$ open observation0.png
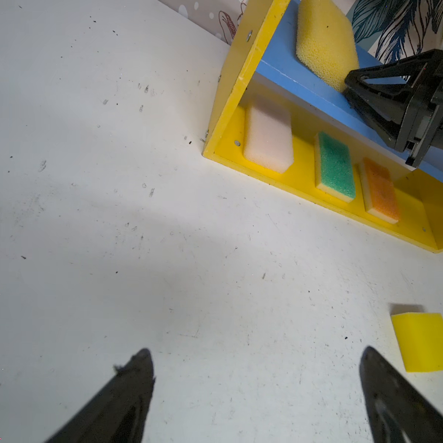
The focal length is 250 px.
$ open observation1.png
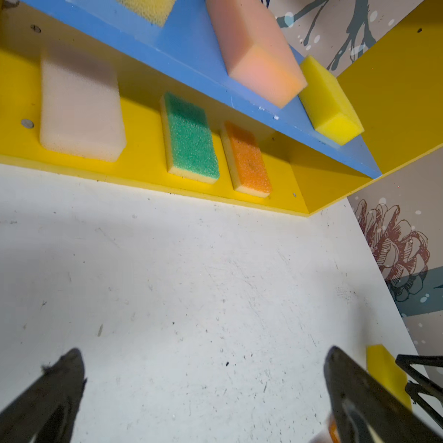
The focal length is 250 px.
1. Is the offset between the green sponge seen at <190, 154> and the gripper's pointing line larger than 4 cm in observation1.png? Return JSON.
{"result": false}
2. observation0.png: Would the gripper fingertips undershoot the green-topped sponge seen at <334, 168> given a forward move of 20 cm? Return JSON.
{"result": true}
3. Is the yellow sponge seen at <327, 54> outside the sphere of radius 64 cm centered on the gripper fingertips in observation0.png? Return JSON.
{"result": false}
